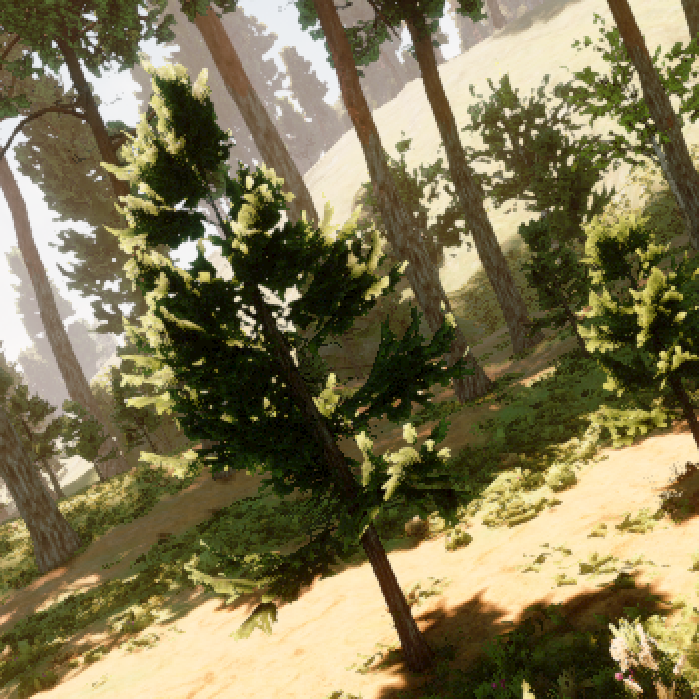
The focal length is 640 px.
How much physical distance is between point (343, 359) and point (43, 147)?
80.3 feet

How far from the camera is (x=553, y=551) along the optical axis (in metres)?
7.95

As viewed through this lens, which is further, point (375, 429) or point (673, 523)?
point (375, 429)

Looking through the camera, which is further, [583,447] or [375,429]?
[375,429]

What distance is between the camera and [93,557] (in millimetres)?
17488

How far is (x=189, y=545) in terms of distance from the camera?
51.4 ft

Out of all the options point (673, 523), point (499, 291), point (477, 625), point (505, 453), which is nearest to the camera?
point (477, 625)

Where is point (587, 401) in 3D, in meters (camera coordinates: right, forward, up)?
(5.49, 14.56, -1.27)

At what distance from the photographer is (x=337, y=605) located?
927cm

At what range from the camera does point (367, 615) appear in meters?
8.39

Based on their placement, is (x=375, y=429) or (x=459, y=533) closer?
(x=459, y=533)

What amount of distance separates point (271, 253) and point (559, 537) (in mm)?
5440

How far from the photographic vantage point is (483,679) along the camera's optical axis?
5520mm

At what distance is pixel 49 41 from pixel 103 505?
1358 cm

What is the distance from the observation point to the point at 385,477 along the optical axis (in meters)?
5.82

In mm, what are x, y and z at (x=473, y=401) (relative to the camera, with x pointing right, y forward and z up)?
(3453, 17615, -1540)

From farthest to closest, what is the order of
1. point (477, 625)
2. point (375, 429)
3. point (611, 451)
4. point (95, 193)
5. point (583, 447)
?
point (95, 193) → point (375, 429) → point (583, 447) → point (611, 451) → point (477, 625)

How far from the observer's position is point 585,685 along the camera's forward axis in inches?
192

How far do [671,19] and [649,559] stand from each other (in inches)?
2143

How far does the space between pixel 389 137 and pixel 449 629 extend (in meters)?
76.9

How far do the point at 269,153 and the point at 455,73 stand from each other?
52835 millimetres

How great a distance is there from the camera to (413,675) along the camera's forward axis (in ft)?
20.3

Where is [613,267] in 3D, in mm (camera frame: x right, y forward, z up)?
(3297, 8108, 963)
